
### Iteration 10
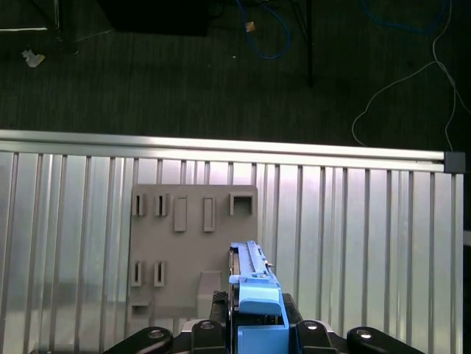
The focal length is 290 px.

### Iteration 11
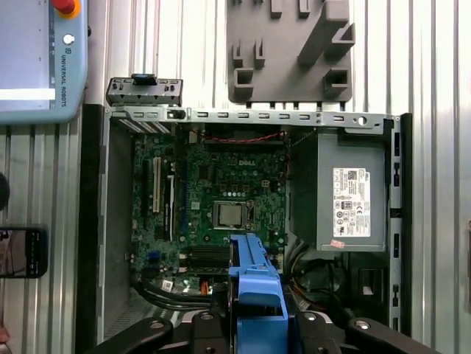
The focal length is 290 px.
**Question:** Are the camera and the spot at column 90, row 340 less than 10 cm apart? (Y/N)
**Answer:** N.

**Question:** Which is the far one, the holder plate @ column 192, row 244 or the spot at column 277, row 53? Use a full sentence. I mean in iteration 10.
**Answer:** Of the holder plate @ column 192, row 244 and the spot at column 277, row 53, the one with the larger depth is the spot at column 277, row 53.

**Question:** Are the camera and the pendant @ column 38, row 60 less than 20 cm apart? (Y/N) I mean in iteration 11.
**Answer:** N.

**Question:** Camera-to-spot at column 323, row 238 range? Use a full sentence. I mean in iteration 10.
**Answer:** The camera is separated from the spot at column 323, row 238 by 50.0 cm.

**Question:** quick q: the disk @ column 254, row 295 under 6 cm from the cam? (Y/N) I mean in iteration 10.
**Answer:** N.

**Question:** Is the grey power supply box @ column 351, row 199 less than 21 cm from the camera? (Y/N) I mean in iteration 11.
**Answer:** N.

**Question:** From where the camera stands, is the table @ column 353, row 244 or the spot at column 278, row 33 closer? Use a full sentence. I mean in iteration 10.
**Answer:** Weighing the table @ column 353, row 244 against the spot at column 278, row 33 for camera distance, the nearer is the table @ column 353, row 244.

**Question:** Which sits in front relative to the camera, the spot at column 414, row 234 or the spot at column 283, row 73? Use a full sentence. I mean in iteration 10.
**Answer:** Between the spot at column 283, row 73 and the spot at column 414, row 234, the nearer to the camera turns out to be the spot at column 414, row 234.

